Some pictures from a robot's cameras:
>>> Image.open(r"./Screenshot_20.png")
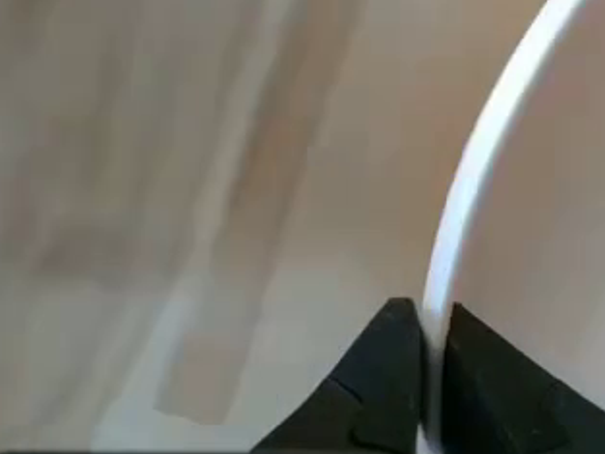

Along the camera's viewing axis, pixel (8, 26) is 5.0 in out.
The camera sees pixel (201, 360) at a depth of 5.7 in.
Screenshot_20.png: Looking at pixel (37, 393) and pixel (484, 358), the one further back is pixel (37, 393).
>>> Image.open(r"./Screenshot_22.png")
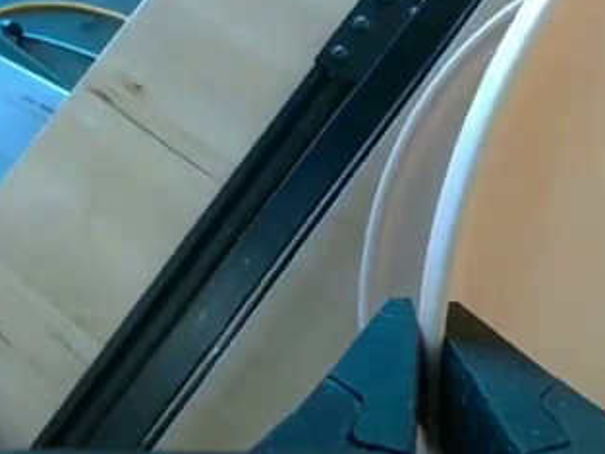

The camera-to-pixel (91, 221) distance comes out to 14.1 in.
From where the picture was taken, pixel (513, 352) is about 3.2 in away.
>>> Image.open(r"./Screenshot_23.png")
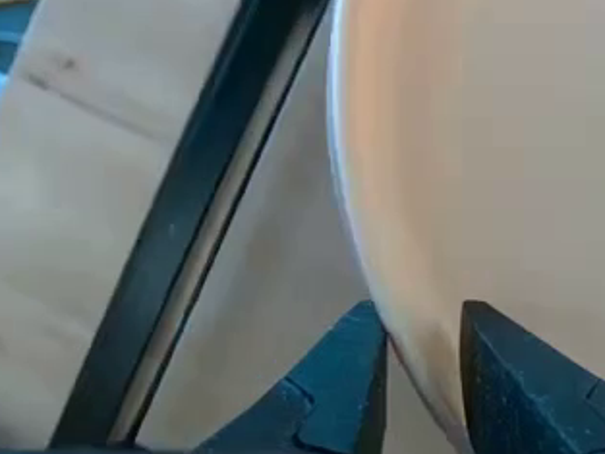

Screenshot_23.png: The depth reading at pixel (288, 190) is 12.6 in.
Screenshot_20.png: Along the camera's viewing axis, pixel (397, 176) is 5.3 in out.
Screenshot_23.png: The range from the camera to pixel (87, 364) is 12.9 in.
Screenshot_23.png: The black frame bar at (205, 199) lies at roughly 12.4 in from the camera.
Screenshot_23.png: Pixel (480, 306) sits 3.9 in from the camera.
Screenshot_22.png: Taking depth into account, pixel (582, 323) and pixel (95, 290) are 11.3 in apart.
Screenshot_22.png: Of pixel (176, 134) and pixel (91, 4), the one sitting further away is pixel (91, 4).
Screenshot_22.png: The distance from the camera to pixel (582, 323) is 4.7 in.
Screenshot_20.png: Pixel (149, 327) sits 5.7 in from the camera.
